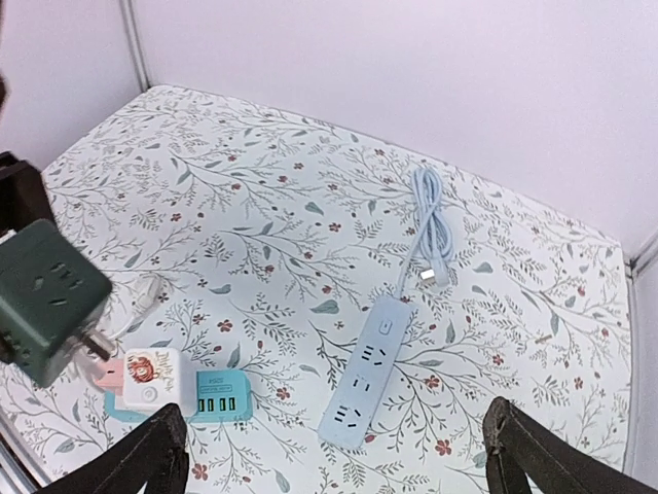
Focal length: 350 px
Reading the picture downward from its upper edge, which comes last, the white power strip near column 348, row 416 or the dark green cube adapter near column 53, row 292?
the white power strip

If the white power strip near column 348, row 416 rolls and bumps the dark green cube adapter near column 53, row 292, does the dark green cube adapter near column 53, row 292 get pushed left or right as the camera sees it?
left

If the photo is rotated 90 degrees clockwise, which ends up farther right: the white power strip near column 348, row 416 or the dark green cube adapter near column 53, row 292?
the dark green cube adapter

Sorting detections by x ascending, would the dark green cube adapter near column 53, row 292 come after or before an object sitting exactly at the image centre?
before

